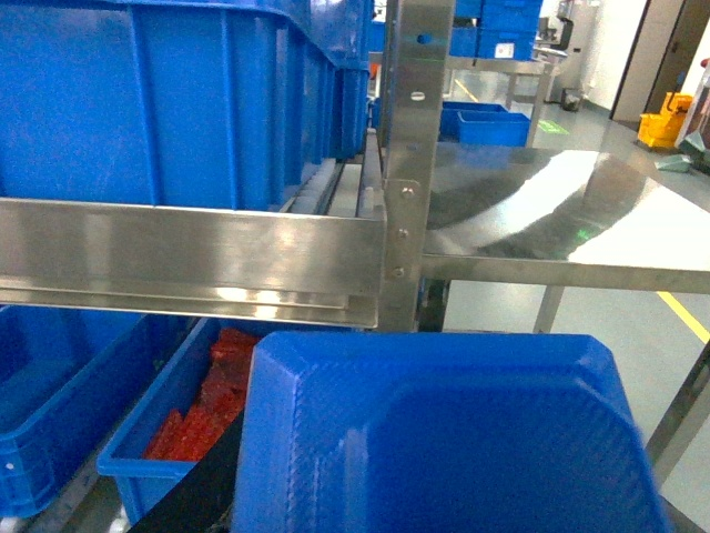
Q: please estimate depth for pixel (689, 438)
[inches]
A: 30.9 inches
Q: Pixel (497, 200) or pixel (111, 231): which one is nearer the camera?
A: pixel (111, 231)
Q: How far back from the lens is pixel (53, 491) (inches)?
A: 28.3 inches
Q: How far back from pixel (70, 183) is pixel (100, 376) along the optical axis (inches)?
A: 18.3 inches
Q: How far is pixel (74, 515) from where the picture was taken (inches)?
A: 27.5 inches
